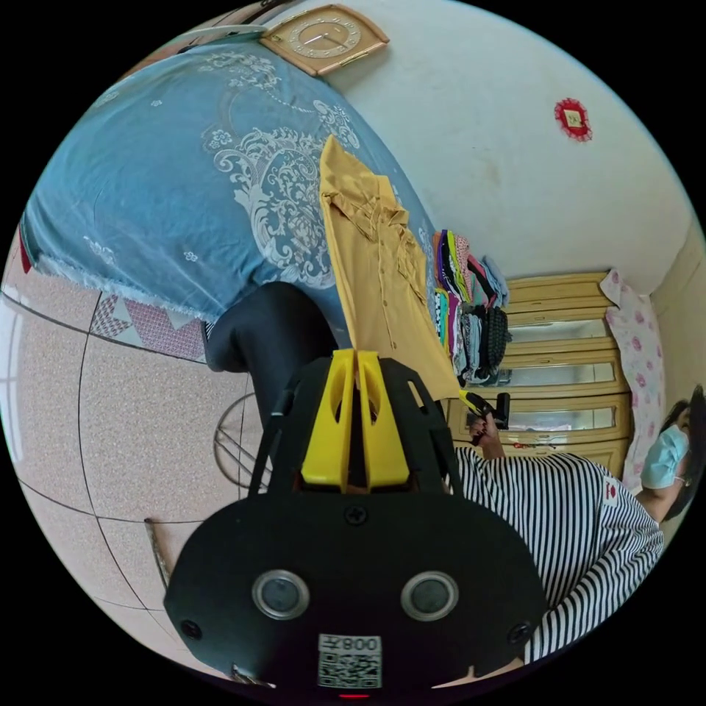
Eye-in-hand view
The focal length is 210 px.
[request] is the point at column 404, row 421 behind the point at column 204, row 376 depth-wise
Write 1 for yes and 0 for no.
[reply] 0
[request] how far away is the point at column 293, row 329 from the point at column 518, row 341
[reply] about 1839 millimeters
[request] Say whether the point at column 293, row 329 sits closer to the lens than the point at column 478, row 227 does. Write 1 for yes and 0 for no.
[reply] 1
[request] In this picture, how far from the camera is the point at column 384, row 468?
[reply] about 64 millimeters
[request] depth of the point at column 190, row 418
[reply] about 555 millimeters
